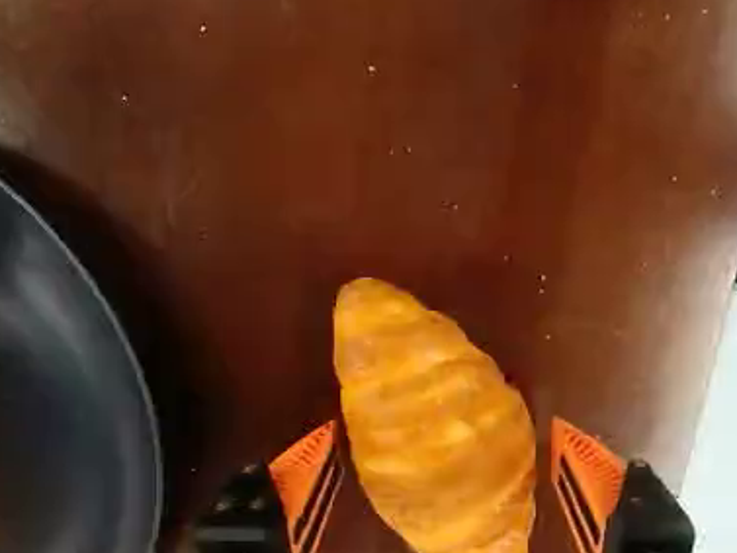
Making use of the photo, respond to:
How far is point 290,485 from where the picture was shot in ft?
0.471

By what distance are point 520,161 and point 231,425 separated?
16.0cm

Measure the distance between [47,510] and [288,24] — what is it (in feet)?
0.716

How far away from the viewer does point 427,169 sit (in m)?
0.190

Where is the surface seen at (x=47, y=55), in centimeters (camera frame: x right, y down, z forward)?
(-11.4, -7.8, 20.3)

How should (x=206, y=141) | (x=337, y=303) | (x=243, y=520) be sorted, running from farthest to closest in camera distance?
(x=206, y=141), (x=337, y=303), (x=243, y=520)

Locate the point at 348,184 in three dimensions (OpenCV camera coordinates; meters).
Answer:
(-0.006, -0.035, 0.194)

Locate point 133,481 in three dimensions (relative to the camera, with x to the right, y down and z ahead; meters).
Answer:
(-0.095, 0.084, 0.196)

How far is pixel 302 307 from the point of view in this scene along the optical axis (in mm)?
196

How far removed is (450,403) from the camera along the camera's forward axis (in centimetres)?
15.2

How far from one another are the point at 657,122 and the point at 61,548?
305 mm

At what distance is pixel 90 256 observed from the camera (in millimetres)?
204

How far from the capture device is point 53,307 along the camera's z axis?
19.9 centimetres

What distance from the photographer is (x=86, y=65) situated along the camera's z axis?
202 mm

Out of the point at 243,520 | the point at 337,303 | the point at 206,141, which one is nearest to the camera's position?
the point at 243,520

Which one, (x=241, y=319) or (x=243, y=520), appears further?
(x=241, y=319)

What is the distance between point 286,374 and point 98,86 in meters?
0.125

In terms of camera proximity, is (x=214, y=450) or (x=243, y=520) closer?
(x=243, y=520)

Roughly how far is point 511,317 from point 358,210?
0.075m

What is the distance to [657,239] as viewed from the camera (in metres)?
0.181

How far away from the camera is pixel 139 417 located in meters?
0.192

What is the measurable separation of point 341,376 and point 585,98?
0.463 ft

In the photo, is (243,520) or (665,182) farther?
(665,182)
